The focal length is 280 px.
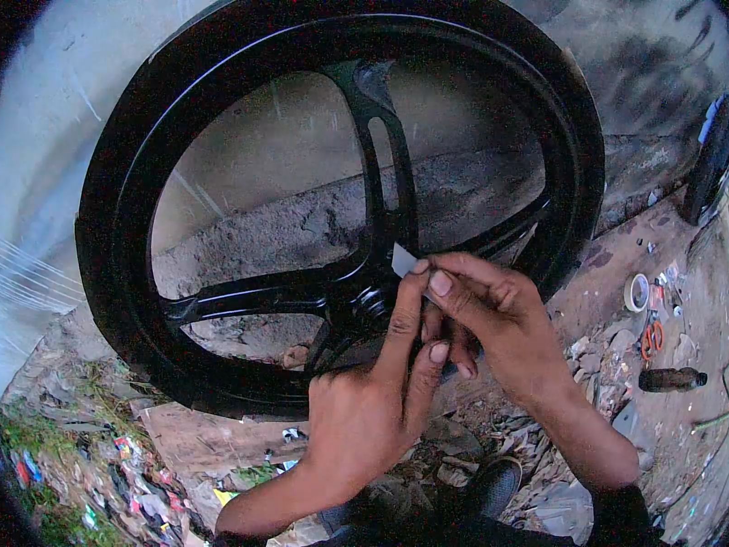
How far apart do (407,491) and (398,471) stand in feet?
0.173

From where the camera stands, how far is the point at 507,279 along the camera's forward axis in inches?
7.13

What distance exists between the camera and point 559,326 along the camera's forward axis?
451mm

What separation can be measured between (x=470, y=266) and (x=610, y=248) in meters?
0.553

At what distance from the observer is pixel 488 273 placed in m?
0.188

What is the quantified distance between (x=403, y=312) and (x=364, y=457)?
0.352ft

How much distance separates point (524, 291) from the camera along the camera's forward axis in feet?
0.569

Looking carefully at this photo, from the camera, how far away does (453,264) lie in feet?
0.646

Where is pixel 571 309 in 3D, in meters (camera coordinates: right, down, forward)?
(0.417, 0.073, 0.451)

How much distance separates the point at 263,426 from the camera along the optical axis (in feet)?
1.545

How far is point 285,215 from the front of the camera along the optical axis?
0.979 feet

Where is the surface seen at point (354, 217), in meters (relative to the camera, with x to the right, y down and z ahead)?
(-0.012, -0.063, 0.317)

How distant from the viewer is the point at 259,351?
51.4 cm

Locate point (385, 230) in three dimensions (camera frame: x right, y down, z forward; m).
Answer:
(0.025, -0.050, 0.325)

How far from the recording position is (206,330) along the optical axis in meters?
0.397
